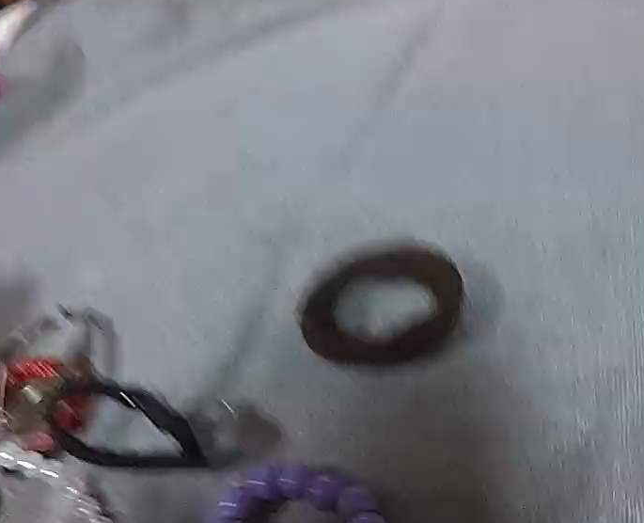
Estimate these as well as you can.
pixel <255, 107> vs pixel <60, 52> nearer:
Pixel <255, 107>.
sensor-to-pixel <363, 422> distance:
0.156 m.
distance camera to pixel <440, 89>:
0.286 m.
foreground pick, pixel <433, 114> vs pixel <313, 293>:
Pixel <313, 293>.
